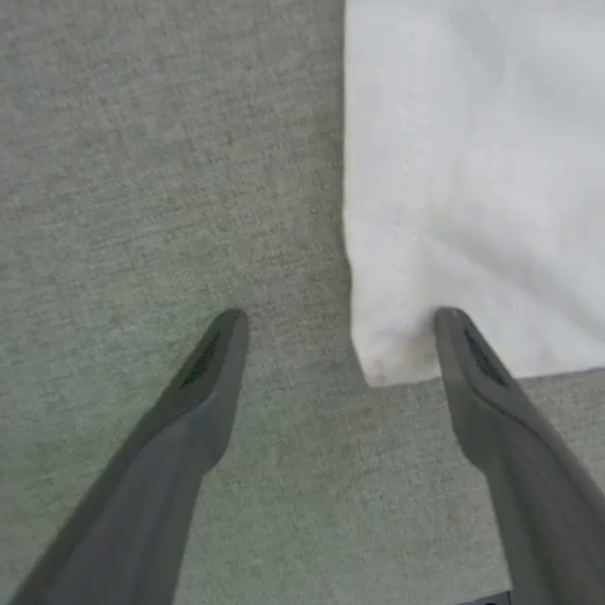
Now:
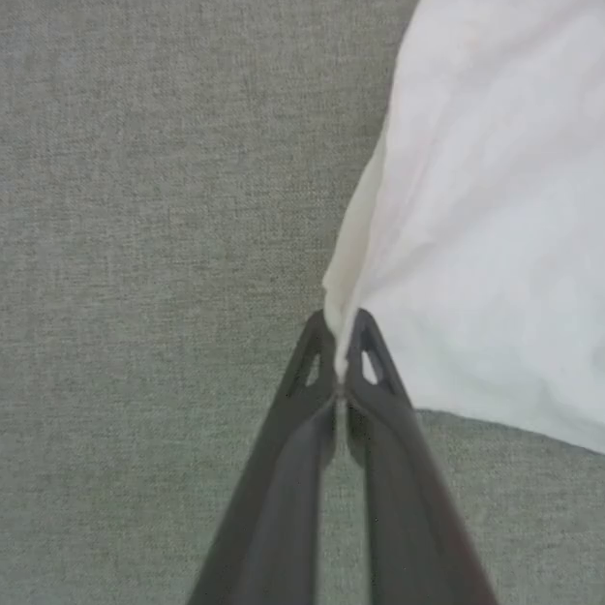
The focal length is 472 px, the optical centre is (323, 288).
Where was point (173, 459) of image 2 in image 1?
out of view
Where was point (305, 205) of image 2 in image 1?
out of view
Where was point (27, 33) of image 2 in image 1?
out of view
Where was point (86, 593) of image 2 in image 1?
out of view
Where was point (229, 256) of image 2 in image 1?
out of view
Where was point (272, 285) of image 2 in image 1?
out of view
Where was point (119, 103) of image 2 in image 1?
out of view
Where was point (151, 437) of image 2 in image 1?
out of view
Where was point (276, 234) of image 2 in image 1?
out of view
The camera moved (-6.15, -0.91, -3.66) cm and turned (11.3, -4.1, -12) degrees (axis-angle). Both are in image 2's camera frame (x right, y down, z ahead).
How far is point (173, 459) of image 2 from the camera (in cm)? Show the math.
Same point in image 1: out of view, so can't triangulate
Depth ~ 14.3 cm
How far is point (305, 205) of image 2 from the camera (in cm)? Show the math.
Same point in image 1: out of view, so can't triangulate
Depth ~ 14.1 cm
